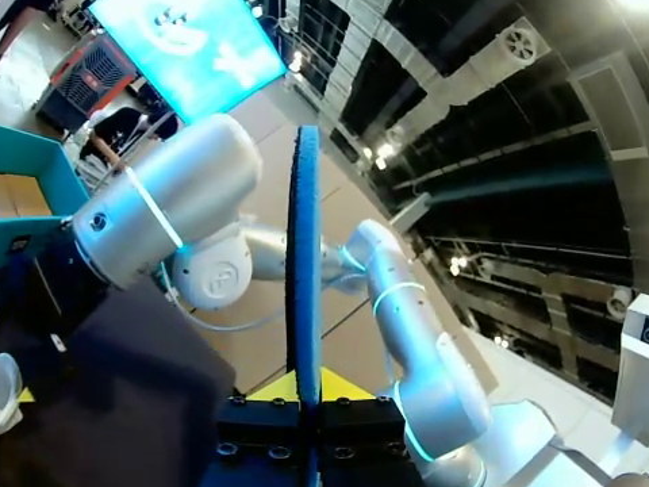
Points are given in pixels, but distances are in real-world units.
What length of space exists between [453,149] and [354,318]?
17.534ft

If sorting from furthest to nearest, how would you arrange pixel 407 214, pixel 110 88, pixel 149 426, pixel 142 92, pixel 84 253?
pixel 407 214, pixel 142 92, pixel 110 88, pixel 149 426, pixel 84 253

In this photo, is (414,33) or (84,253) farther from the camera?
(414,33)

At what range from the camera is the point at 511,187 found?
4639 millimetres

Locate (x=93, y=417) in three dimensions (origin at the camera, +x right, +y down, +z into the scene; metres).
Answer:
(-0.413, 0.306, 0.313)

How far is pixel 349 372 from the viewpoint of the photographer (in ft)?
7.053

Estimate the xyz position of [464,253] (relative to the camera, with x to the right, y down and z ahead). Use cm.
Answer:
(419.5, 25.9, 785.8)

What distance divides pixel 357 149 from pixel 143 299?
830.6 centimetres

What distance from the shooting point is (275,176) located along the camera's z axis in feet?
7.350

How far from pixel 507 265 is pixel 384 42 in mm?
6061

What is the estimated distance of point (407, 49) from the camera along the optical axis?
429.8 cm

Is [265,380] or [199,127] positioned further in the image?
[265,380]

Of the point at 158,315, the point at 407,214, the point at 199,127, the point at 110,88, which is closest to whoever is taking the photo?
the point at 199,127

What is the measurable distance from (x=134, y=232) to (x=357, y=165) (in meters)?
8.785

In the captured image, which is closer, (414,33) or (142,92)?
(414,33)

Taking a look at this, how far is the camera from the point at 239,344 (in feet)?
6.941

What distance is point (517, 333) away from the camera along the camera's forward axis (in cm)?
691.6

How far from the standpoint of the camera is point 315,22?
561.5 cm

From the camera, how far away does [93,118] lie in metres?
1.391

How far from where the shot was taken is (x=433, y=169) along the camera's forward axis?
6.911m

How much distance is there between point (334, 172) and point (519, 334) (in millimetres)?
8094

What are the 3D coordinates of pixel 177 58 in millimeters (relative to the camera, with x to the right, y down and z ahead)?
(-721, -945, 1081)

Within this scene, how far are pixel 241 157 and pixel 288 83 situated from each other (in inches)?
371.25
